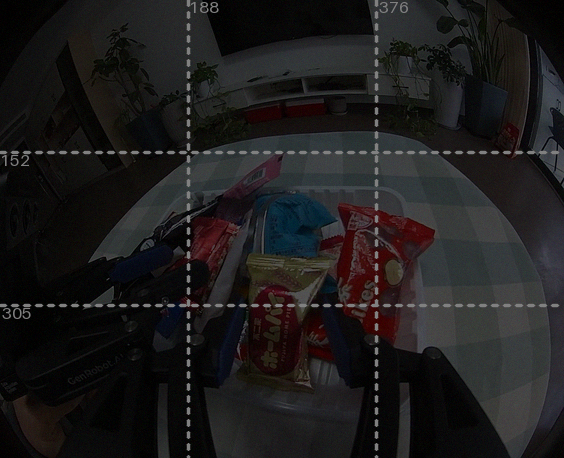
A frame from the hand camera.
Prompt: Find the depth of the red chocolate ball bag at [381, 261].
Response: 11.3 cm

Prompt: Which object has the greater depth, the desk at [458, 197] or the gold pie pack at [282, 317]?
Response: The desk

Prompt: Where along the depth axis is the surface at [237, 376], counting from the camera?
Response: 11.3 cm

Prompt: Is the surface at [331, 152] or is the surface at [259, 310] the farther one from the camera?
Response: The surface at [331, 152]

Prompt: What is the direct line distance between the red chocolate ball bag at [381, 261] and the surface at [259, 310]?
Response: 7.3 cm

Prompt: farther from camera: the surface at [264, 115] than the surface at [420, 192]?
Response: Yes

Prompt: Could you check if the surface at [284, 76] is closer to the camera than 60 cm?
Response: No

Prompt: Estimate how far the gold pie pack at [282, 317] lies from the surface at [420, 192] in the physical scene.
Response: 21.5 cm

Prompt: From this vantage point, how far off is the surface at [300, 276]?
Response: 11.8 cm

